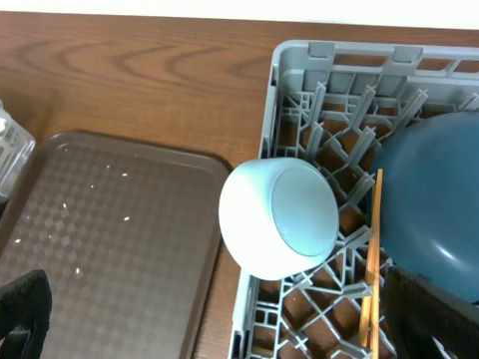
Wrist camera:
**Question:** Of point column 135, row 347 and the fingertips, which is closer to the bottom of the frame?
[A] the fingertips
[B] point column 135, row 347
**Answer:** B

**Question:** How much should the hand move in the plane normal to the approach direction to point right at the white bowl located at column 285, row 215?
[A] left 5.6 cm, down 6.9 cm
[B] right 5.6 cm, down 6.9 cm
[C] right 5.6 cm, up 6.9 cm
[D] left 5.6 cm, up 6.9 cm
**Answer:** B

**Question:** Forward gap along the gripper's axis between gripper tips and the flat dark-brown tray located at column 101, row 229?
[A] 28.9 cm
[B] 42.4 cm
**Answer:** A

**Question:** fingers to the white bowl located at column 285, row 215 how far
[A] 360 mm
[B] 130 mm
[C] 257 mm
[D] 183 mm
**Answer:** D

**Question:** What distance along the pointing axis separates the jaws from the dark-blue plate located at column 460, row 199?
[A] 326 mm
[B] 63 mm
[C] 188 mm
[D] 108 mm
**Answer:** C

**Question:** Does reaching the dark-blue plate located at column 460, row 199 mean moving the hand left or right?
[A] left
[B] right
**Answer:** B

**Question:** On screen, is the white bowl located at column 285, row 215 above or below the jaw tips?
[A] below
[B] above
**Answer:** B

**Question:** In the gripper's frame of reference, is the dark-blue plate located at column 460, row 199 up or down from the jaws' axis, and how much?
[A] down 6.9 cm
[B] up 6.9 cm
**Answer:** A

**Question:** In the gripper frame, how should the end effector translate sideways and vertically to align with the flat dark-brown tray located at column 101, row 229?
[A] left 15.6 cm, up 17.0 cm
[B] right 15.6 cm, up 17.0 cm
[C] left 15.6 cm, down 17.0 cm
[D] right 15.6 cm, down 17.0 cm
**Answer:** C

